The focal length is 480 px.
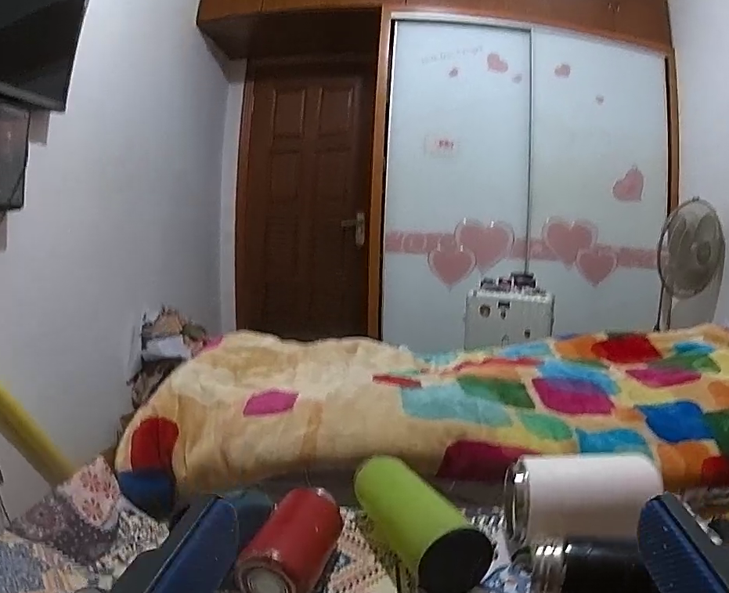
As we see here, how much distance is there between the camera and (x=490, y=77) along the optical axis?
7.130 feet

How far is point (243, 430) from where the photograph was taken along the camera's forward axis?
0.716 metres

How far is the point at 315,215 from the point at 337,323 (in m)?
0.679

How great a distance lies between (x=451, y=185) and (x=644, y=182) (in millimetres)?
1011

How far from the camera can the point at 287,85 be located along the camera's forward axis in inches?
113.31

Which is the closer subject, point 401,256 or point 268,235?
point 401,256

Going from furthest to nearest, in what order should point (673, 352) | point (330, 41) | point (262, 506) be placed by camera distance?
point (330, 41), point (673, 352), point (262, 506)

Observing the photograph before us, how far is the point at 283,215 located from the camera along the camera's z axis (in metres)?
2.957

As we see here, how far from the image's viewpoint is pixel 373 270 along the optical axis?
2292 mm

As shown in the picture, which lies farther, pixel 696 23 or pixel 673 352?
pixel 696 23

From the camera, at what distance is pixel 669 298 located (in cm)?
195.1

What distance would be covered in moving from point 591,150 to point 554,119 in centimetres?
24.2

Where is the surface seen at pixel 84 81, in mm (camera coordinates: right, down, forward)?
(-1043, -807, 1420)

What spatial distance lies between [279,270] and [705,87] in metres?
2.625

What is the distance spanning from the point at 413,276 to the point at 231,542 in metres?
2.236

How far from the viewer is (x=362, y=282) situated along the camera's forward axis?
2931 mm

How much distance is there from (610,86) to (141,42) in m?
2.251

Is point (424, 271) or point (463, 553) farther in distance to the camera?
point (424, 271)

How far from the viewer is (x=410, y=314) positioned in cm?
233.6

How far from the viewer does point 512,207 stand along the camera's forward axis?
7.311 ft

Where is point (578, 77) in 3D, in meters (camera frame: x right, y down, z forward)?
(1.034, -1.165, 2.113)

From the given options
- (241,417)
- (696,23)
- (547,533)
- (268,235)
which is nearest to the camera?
(547,533)

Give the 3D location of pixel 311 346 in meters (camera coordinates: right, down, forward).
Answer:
(-0.124, 0.114, 1.109)
